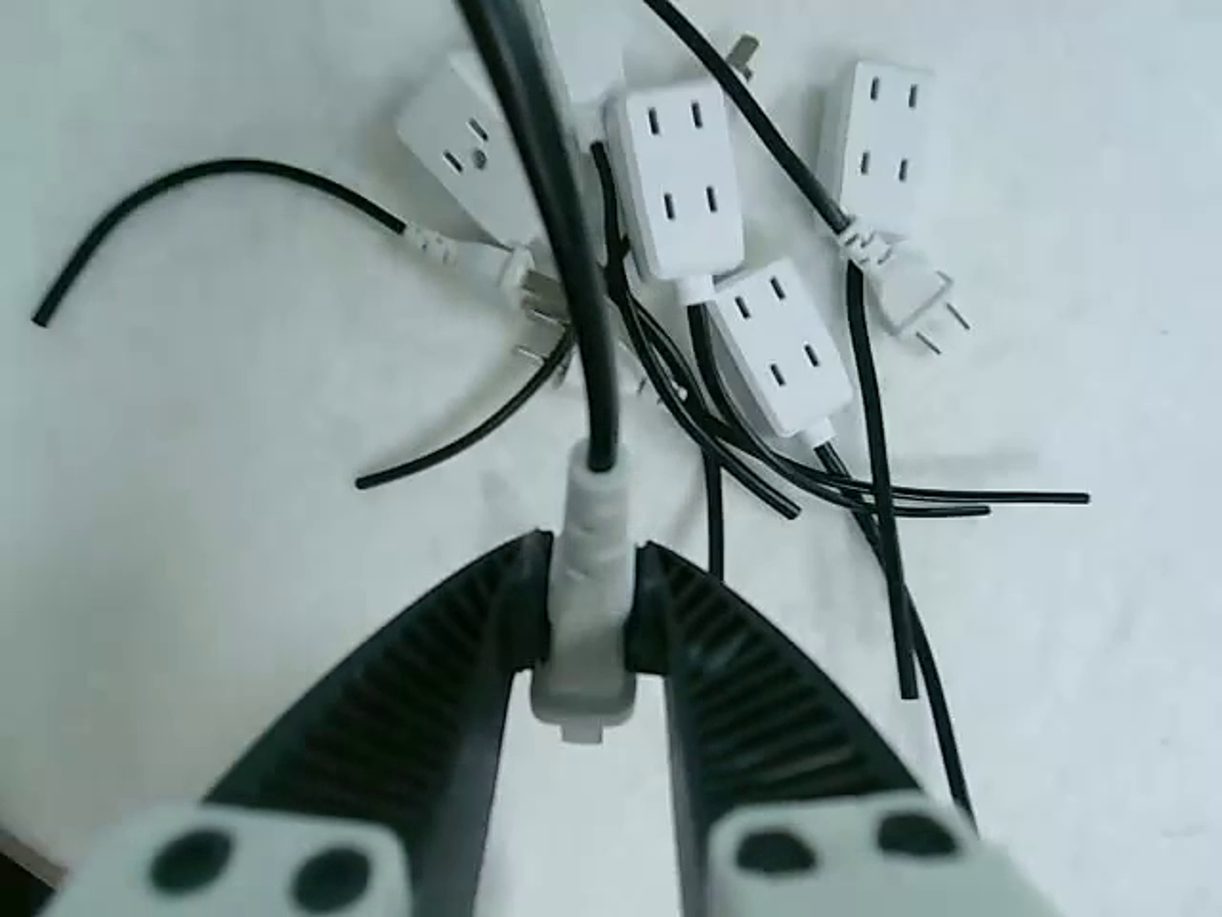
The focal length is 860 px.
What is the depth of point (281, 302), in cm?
24.9
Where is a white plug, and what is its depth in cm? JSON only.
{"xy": [669, 134], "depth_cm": 24.3}
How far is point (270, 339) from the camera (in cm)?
24.8
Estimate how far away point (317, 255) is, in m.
0.25
